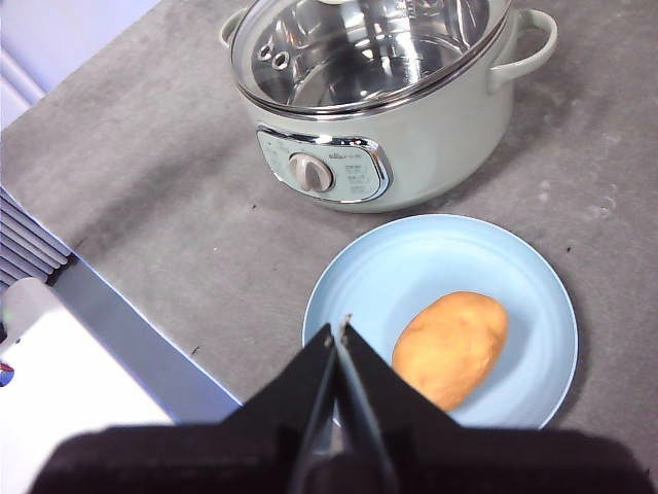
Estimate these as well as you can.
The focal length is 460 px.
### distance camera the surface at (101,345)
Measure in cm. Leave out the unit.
44.9

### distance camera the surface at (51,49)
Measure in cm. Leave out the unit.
124.1

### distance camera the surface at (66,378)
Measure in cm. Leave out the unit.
43.4

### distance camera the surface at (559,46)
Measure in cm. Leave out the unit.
50.0

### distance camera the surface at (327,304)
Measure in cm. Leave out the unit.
39.3

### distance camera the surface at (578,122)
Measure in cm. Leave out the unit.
44.0

